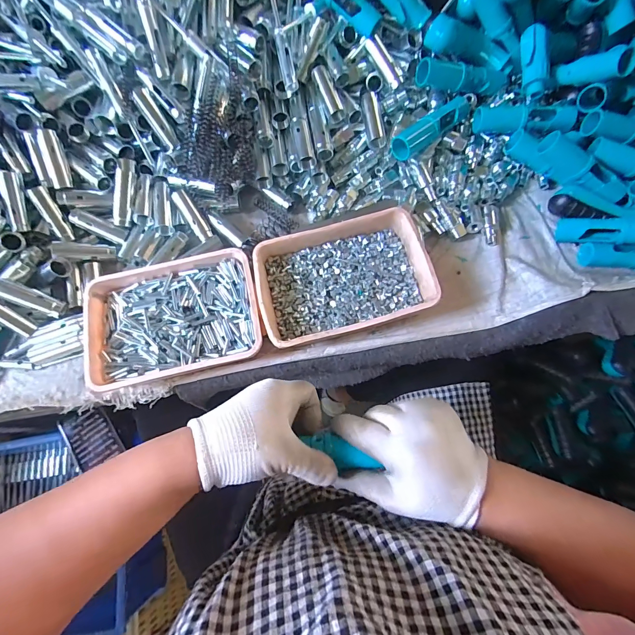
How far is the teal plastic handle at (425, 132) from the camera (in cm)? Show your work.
Edge pixels: (392, 155), (469, 102)
True span ~ 12.1 cm
Span in the image = sqrt((469 - 392)**2 + (155 - 102)**2) = 93 px
Focal length ~ 340 px
Distance from the camera = focal length * true span / span in the image = 340 * 12.1 / 93 = 44.2 cm
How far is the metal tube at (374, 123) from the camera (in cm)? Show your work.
Edge pixels: (368, 91), (378, 149)
True span ~ 7.8 cm
Span in the image = sqrt((378 - 368)**2 + (149 - 91)**2) = 59 px
Distance from the camera = focal length * true span / span in the image = 340 * 7.8 / 59 = 44.9 cm
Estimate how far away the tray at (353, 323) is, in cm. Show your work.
Edge pixels: (258, 302), (429, 257)
True span ~ 21.7 cm
Span in the image = sqrt((429 - 258)**2 + (302 - 257)**2) = 177 px
Distance from the camera = focal length * true span / span in the image = 340 * 21.7 / 177 = 41.7 cm
